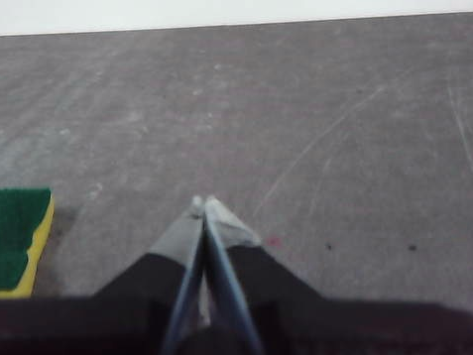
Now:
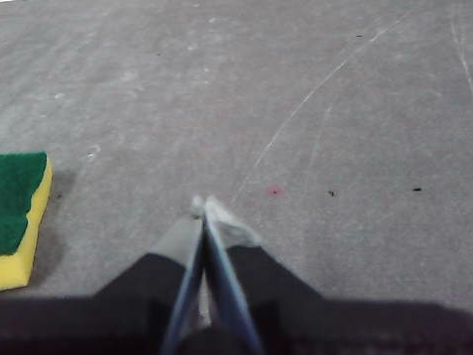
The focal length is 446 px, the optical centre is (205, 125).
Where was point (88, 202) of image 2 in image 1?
[88, 241]
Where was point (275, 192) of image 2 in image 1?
[273, 242]
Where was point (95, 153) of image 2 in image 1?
[97, 191]
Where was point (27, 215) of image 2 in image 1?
[27, 252]
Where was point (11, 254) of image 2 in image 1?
[10, 290]
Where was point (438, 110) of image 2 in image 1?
[434, 170]
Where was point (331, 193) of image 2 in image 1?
[329, 247]
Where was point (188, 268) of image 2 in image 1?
on the gripper
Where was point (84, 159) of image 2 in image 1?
[86, 197]
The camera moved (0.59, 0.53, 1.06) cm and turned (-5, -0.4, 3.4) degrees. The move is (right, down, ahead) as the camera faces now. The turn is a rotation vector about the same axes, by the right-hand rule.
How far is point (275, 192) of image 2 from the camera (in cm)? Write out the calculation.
In image 1: (273, 242)
Lens distortion: small
Corrected for the turn = (273, 242) rotated by (5, 0.4, -3.4) degrees = (280, 197)
Parallax in x = 280 − 275 = 5 px, too small to triangulate
Depth by eye ≈ 30.5 cm
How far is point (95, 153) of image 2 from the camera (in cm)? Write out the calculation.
In image 1: (97, 191)
Lens distortion: small
Corrected for the turn = (97, 191) rotated by (5, 0.4, -3.4) degrees = (104, 158)
Parallax in x = 104 − 95 = 9 px, too small to triangulate
Depth by eye ≈ 37.7 cm
